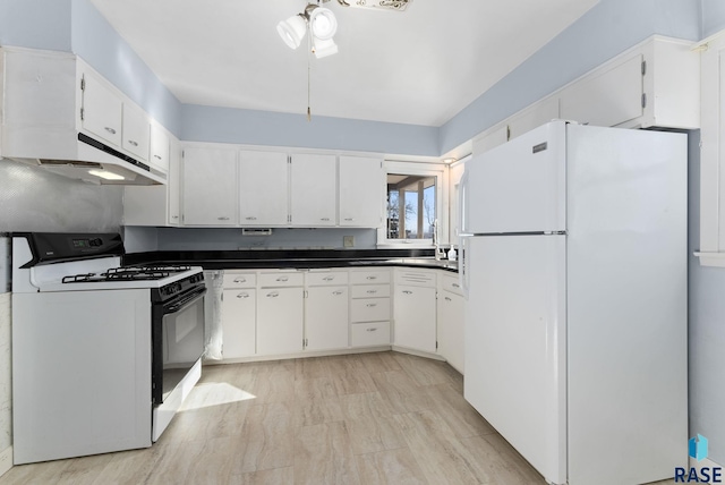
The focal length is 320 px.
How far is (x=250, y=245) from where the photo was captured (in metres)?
3.61

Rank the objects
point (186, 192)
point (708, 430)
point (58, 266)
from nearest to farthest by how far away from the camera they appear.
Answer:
point (708, 430) → point (58, 266) → point (186, 192)

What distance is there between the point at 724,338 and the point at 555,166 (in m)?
1.13

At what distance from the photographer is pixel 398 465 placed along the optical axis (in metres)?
1.68

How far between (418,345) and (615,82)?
8.29ft

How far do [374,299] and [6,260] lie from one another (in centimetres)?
263

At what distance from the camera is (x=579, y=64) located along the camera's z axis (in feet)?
6.54

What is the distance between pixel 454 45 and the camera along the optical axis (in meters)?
2.26

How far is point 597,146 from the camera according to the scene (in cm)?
145

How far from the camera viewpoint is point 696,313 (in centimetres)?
159

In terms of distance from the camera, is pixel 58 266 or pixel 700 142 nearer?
pixel 700 142

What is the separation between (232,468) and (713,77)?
121 inches

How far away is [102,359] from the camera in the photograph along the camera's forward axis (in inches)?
69.9

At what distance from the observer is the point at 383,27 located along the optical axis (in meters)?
2.07

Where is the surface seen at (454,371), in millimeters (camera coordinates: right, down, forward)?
(822, 1145, 2883)

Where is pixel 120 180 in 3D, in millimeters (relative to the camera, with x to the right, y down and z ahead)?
(-1796, -459, 2404)

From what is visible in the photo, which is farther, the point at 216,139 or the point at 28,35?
the point at 216,139

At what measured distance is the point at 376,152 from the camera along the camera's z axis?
147 inches

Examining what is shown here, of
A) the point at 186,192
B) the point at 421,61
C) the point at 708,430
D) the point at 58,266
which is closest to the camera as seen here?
the point at 708,430

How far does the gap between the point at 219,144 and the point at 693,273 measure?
3.70m

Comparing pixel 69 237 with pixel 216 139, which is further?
pixel 216 139

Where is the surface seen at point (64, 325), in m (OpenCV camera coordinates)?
(-1.60, 0.45, 1.74)

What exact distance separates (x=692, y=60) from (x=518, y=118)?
38.4 inches
